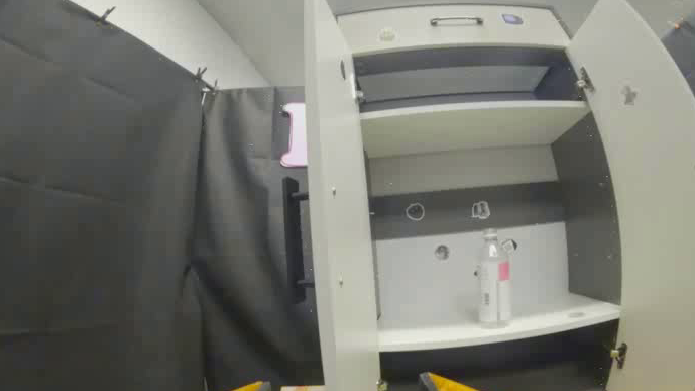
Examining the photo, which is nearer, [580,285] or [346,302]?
[346,302]

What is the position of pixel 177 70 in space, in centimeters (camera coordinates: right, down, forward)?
(-73.2, -63.9, 117.5)

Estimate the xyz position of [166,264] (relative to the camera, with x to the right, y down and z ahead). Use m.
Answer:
(-0.598, 0.248, 0.926)

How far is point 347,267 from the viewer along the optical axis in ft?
1.040

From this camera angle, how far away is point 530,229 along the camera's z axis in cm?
73.9

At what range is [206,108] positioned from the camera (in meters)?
1.299

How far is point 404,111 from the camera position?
601 mm

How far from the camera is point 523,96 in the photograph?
773mm

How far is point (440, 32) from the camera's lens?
0.591 m

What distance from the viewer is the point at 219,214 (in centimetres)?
111.4

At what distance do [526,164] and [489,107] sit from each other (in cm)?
30.5

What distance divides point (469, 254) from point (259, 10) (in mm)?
2709

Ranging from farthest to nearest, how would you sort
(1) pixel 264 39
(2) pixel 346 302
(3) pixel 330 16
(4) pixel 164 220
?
(1) pixel 264 39 > (4) pixel 164 220 > (3) pixel 330 16 > (2) pixel 346 302

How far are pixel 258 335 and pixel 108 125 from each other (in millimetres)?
945

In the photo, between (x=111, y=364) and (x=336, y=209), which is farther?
(x=111, y=364)

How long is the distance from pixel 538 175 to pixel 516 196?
97 mm

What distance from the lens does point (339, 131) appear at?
14.23 inches
